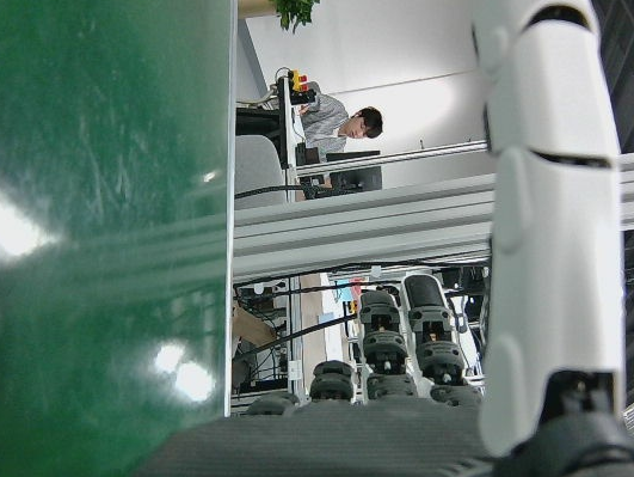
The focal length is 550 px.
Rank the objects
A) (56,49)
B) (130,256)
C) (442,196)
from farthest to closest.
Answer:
(442,196) → (130,256) → (56,49)

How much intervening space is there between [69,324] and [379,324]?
4.84 inches

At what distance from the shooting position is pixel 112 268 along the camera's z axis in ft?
0.610

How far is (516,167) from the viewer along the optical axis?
0.240ft

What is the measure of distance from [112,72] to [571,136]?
0.183 meters

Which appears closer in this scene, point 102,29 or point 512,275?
point 512,275

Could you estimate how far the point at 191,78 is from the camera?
31.7cm

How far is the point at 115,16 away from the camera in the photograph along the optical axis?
223 millimetres

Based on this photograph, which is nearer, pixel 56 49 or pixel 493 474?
pixel 493 474

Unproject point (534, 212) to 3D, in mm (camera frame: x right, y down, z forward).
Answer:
(28, -3, 70)

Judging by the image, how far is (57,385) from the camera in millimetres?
144

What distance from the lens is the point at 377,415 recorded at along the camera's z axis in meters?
0.100

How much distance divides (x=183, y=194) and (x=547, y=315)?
226 millimetres

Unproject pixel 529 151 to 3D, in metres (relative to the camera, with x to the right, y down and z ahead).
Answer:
(0.028, -0.011, 0.072)

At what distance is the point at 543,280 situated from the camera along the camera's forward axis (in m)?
0.067

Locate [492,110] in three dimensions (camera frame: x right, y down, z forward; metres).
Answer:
(0.025, -0.018, 0.080)

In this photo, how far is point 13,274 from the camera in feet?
0.435

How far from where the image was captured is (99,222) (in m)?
0.180

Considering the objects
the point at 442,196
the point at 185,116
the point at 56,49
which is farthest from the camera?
the point at 442,196

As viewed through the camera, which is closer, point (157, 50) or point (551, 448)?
point (551, 448)

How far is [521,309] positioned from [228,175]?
0.318 meters

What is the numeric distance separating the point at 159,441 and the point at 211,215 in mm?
141

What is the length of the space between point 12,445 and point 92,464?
0.037m
